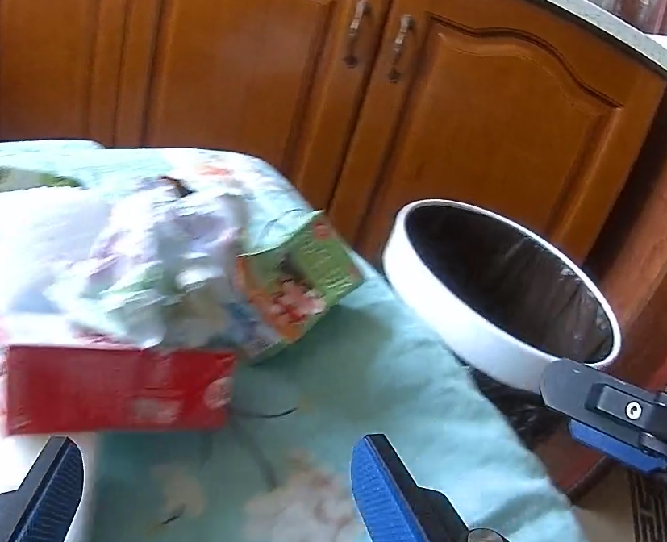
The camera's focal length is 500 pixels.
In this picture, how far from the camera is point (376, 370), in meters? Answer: 0.27 meters
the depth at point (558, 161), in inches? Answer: 29 inches
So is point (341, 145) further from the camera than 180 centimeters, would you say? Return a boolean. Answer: false
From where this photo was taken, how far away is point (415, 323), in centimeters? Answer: 31 centimeters
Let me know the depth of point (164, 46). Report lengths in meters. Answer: 0.79 meters
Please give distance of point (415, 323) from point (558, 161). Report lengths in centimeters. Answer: 57 centimeters
